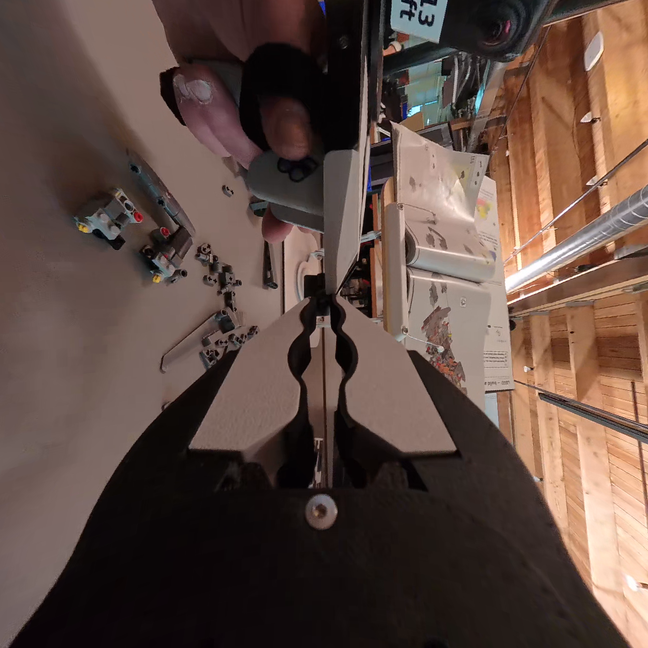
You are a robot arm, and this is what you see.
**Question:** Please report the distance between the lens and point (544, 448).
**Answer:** 4.88 meters.

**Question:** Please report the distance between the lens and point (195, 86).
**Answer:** 0.13 meters.

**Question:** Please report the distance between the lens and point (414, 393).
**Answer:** 0.08 meters.

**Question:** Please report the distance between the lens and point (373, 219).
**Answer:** 1.93 meters.

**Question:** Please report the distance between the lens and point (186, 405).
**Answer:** 0.07 meters.

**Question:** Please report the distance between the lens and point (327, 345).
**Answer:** 0.64 meters.

